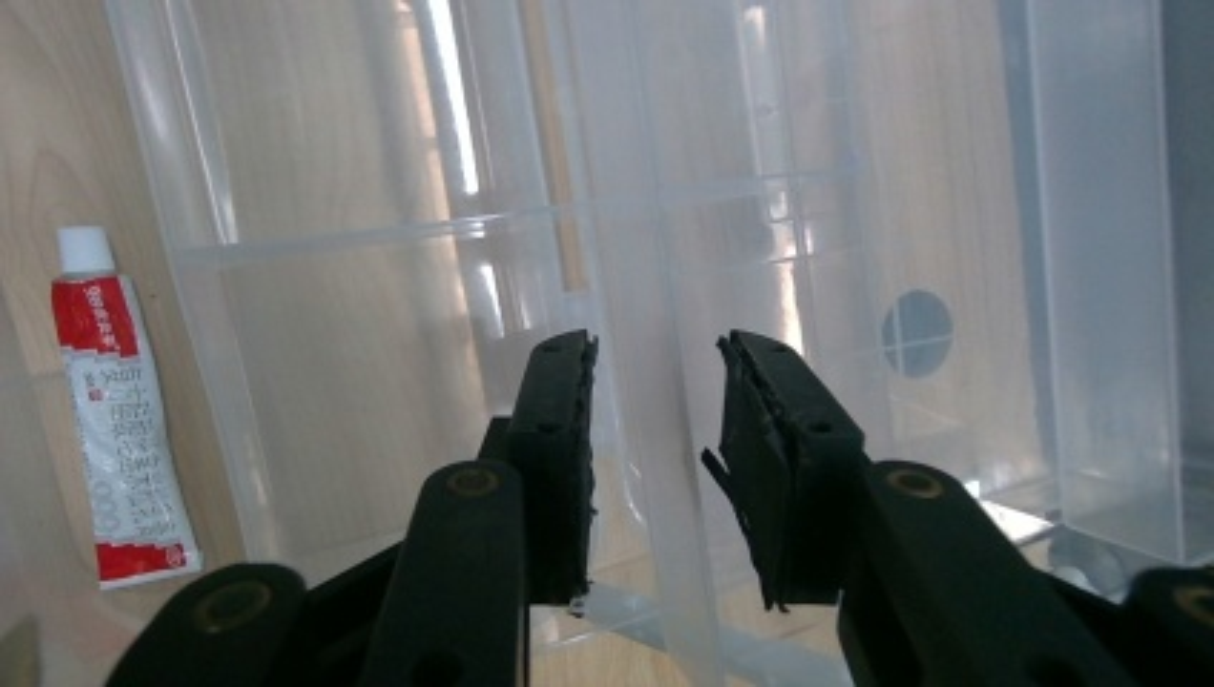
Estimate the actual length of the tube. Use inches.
approximately 5.1 in
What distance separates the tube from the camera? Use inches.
approximately 8.7 in
